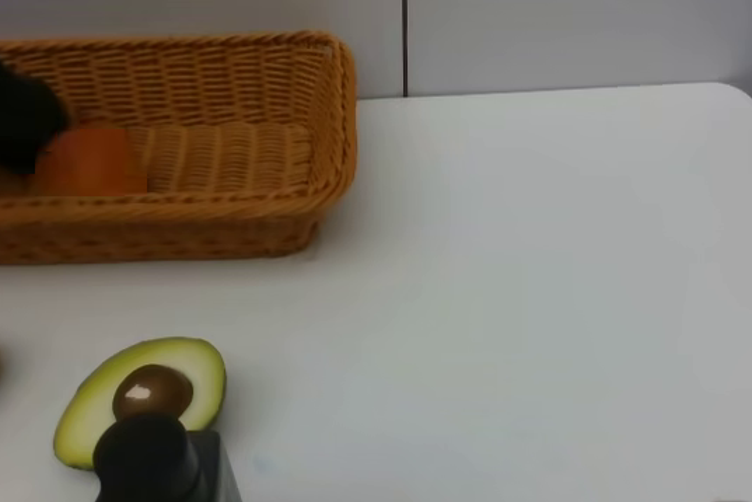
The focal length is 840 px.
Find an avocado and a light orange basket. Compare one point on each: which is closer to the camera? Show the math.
Avocado: at (171, 376), depth ≈ 42.8 cm
Light orange basket: at (240, 121), depth ≈ 64.8 cm
Depths: 42.8 < 64.8
Closer: avocado
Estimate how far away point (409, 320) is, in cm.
51.3
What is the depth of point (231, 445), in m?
0.453
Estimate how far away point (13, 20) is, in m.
0.612
